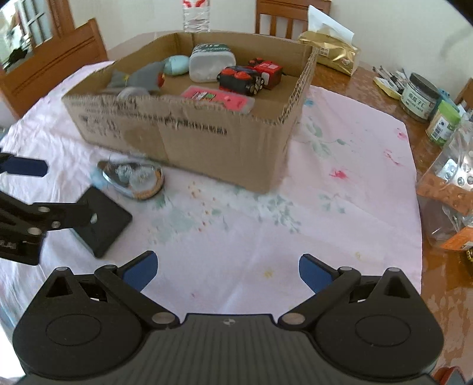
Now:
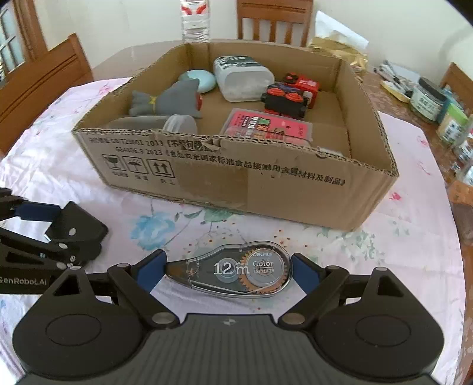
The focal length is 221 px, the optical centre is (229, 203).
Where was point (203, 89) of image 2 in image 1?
[177, 71]
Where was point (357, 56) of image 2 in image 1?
[345, 49]
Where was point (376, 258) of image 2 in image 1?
[289, 226]
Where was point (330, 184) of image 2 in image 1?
[216, 134]
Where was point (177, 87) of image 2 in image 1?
[148, 67]
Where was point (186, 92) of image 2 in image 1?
[153, 72]
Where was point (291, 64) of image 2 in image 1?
[264, 51]
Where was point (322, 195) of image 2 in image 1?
[215, 146]
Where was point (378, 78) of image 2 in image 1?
[373, 75]
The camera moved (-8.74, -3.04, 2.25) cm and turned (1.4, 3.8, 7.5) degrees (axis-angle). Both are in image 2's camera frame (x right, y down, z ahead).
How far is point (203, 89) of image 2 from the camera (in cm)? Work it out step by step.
Same point in image 1: (177, 71)
Lens distortion: too large to triangulate
Estimated depth ≈ 26.3 cm
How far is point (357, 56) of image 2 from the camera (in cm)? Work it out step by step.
Same point in image 1: (345, 49)
Lens distortion: too large to triangulate
Estimated depth ≈ 30.9 cm
